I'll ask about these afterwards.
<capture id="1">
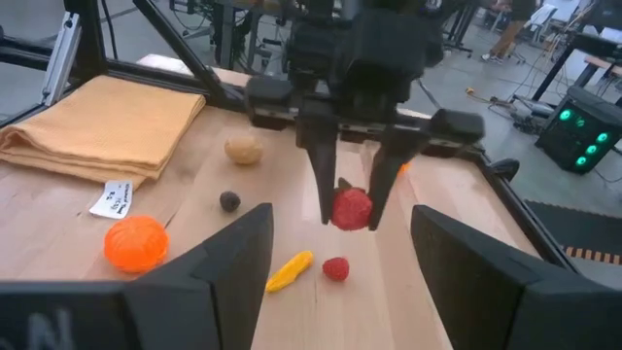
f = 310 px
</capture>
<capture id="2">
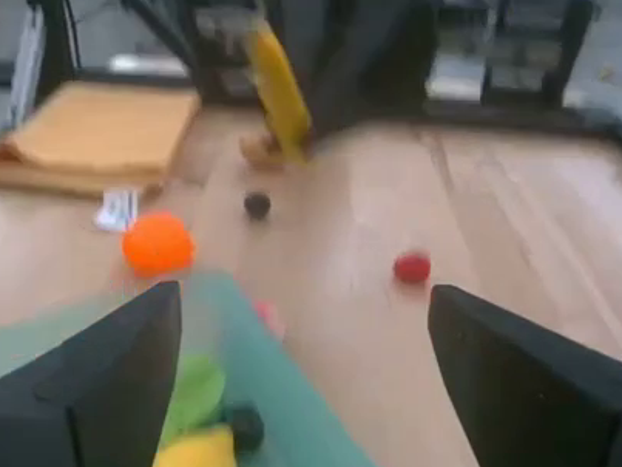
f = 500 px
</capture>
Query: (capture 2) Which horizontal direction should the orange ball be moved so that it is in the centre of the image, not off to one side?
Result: Right
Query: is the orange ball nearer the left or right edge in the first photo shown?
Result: Left
